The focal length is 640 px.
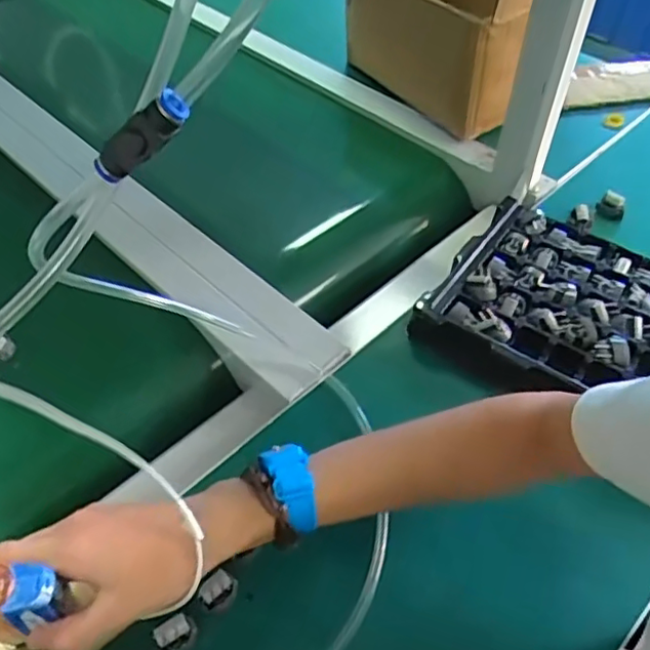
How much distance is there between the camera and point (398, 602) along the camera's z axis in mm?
462

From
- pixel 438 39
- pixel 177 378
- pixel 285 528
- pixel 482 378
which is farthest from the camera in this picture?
pixel 438 39

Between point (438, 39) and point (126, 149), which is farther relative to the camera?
point (438, 39)

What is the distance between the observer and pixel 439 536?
18.94 inches

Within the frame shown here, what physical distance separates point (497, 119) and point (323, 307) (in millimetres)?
328

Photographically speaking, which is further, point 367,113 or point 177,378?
point 367,113

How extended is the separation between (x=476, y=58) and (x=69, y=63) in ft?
4.477

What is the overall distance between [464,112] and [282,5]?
31.4 cm

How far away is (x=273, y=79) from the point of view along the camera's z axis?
95.5 centimetres

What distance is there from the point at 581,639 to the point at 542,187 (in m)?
0.467

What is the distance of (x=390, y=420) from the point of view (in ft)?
1.837

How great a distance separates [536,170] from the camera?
105.7cm

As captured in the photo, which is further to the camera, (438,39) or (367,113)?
(367,113)

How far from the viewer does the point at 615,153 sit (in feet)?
2.667

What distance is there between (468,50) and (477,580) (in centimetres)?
53.7

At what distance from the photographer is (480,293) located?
594mm

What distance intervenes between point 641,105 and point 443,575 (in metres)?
0.631

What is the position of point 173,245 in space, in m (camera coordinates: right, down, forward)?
(-0.159, -0.084, 0.677)

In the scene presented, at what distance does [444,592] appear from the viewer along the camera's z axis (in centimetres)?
46.5

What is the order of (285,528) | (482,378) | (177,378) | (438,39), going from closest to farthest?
(285,528), (482,378), (177,378), (438,39)

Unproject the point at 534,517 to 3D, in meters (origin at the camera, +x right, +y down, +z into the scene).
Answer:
(0.156, 0.143, 0.478)

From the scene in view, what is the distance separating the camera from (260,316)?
2.000 feet

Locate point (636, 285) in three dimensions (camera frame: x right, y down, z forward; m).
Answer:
(0.292, -0.037, 0.603)
